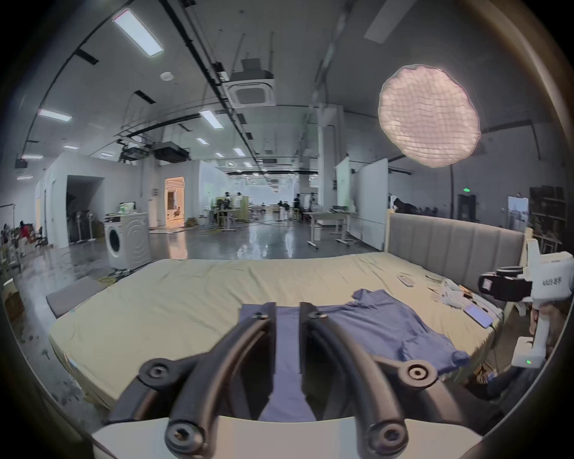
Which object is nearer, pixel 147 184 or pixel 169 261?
pixel 169 261

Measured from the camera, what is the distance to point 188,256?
2901 mm

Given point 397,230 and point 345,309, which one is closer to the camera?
point 345,309

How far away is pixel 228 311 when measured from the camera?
59.4cm

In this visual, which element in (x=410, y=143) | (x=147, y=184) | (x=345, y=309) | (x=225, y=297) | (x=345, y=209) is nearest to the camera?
(x=345, y=309)

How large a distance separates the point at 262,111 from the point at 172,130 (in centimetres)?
429.6

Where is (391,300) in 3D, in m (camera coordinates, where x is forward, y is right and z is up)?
(0.615, 0.455, -0.307)

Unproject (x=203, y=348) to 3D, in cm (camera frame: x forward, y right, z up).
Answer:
(38.7, -24.8, -35.1)

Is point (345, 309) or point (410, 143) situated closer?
point (345, 309)

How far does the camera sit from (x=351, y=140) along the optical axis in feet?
23.975

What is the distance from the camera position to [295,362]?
0.363m

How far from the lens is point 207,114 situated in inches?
140.16

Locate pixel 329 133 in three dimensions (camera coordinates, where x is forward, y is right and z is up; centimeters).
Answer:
(602.1, 170.0, 391.5)

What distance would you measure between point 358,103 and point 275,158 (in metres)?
4.799

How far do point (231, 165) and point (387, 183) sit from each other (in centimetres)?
733.8

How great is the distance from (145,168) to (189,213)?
10.419ft

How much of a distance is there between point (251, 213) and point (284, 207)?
1.540 meters

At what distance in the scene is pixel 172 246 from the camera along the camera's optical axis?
11.696 feet

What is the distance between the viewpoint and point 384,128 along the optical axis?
1162mm

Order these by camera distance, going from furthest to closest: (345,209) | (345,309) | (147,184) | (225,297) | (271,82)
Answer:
(147,184) → (345,209) → (271,82) → (225,297) → (345,309)

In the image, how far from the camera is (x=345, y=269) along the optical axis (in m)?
1.032

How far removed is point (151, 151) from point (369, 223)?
321.22 inches

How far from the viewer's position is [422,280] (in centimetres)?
74.9
